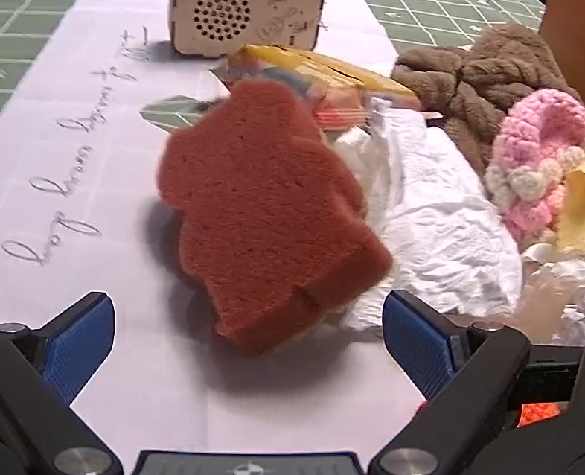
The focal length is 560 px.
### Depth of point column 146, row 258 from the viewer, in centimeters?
Around 25.4 cm.

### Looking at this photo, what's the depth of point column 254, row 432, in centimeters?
The camera is 19.9 cm from point column 254, row 432.

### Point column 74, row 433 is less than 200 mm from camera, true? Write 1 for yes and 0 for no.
1

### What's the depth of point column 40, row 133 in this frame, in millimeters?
Roughly 310 mm from the viewpoint.

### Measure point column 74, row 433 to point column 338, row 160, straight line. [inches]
It's about 6.3 in.

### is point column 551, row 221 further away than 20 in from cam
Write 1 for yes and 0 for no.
0

